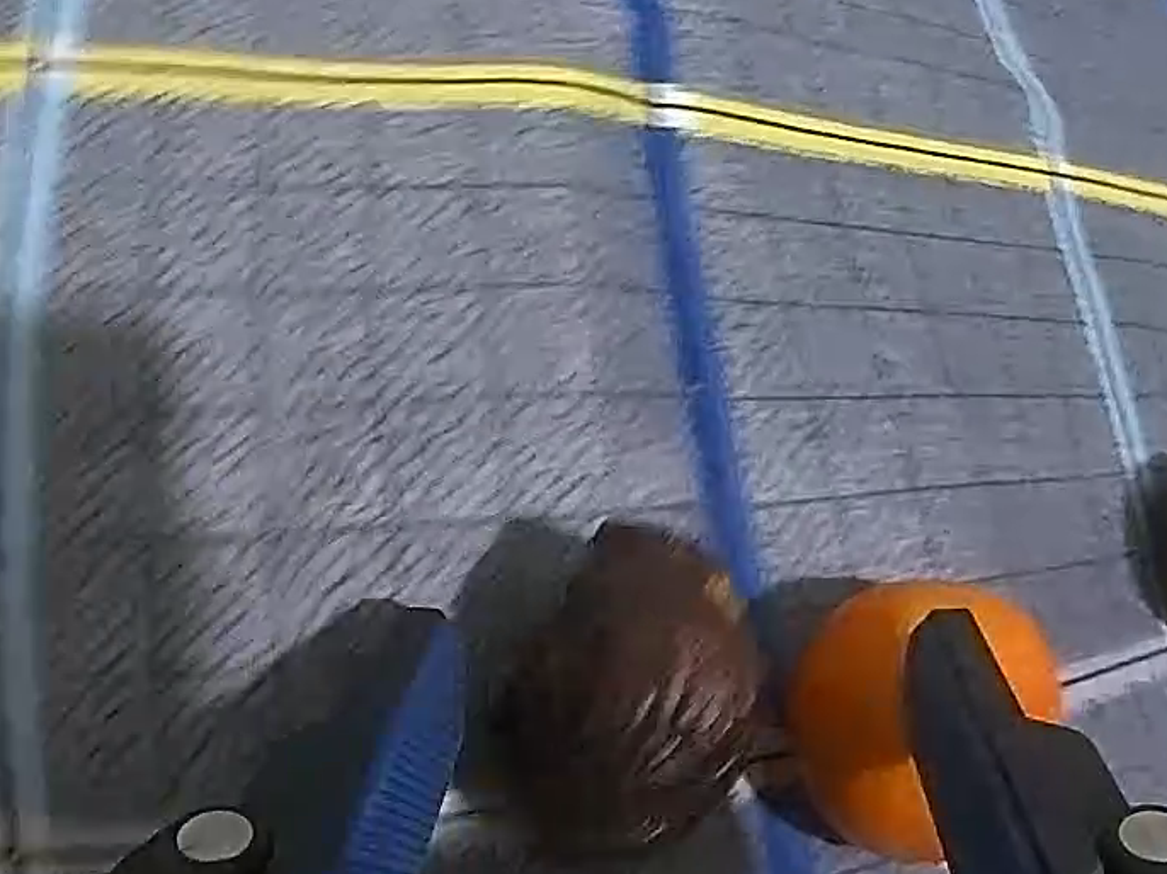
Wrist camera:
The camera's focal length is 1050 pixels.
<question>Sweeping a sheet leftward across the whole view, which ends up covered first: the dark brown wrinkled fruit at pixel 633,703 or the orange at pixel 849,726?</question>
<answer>the orange</answer>
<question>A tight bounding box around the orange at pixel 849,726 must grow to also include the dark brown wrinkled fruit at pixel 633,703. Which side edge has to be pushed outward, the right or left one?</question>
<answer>left</answer>
